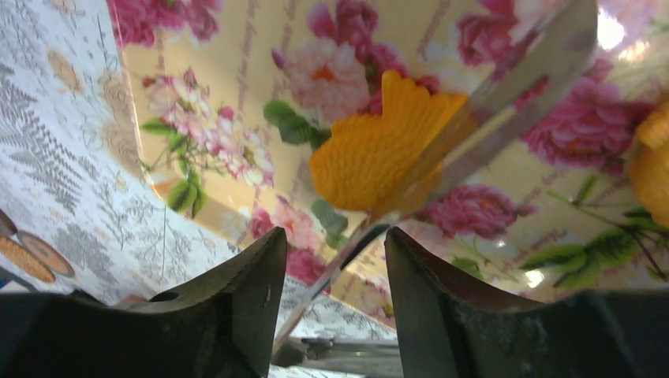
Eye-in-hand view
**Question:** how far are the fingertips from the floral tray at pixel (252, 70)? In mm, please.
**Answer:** 76 mm.

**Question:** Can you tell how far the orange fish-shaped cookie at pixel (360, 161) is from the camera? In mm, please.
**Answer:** 120 mm.

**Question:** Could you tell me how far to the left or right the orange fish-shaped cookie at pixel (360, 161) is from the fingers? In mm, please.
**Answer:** 9 mm right.

